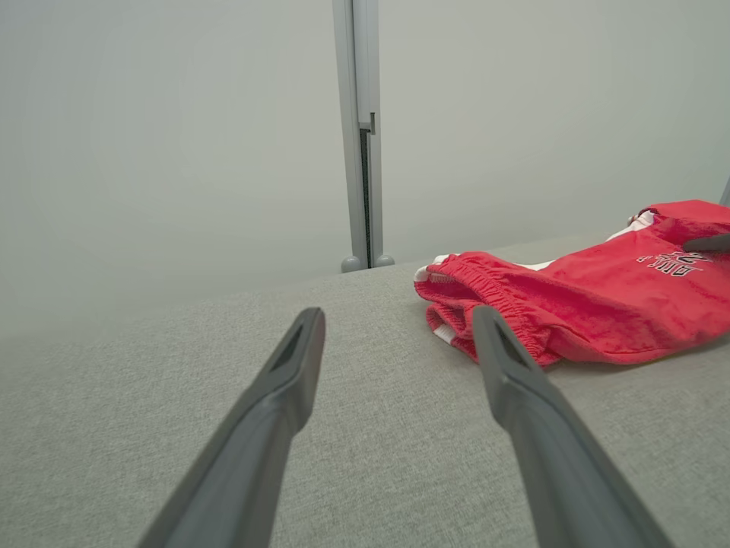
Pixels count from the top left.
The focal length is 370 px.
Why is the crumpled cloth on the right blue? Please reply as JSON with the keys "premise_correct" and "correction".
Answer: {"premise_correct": false, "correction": "The crumpled cloth on the right is red with white trim, not blue."}
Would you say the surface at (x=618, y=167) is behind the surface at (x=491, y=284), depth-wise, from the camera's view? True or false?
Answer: True
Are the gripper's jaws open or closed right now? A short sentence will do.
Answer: The gripper is open, with a clear gap between its two fingers.
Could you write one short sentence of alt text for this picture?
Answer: An open grey gripper reaches over a grey fabric surface where a crumpled piece of clothing lies to the right, in front of a pale wall panel.
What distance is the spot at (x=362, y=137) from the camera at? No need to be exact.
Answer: Around 67 cm
